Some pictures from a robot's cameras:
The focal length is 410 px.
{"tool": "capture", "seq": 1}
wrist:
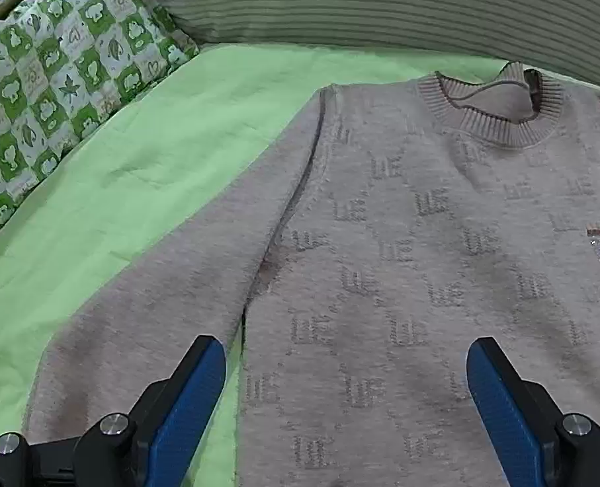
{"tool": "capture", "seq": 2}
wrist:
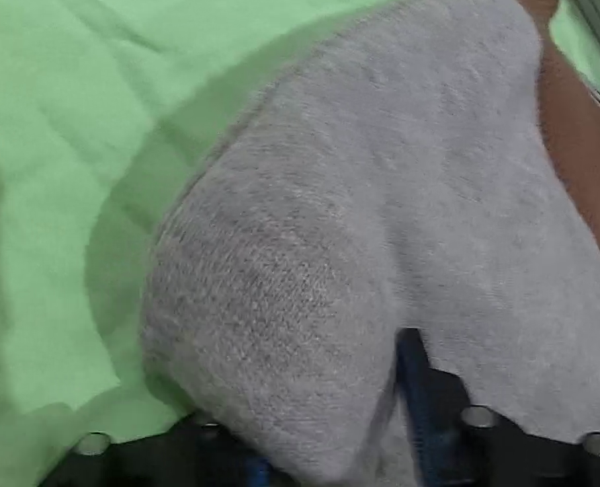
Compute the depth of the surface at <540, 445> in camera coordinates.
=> About 2.5 inches
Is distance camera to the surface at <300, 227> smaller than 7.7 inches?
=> Yes
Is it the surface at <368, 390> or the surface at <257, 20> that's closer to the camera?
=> The surface at <368, 390>
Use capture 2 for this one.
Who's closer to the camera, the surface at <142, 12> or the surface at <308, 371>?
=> The surface at <308, 371>
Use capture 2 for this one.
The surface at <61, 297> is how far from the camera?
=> About 3.5 inches
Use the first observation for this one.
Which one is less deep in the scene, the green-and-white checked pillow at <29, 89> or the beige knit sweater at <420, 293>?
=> The beige knit sweater
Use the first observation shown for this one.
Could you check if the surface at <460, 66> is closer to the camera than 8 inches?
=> No
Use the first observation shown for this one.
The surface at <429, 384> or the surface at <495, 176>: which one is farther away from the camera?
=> The surface at <495, 176>
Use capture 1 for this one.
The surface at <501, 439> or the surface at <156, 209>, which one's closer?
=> The surface at <501, 439>
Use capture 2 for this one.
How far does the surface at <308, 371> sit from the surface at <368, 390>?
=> About 0.8 inches
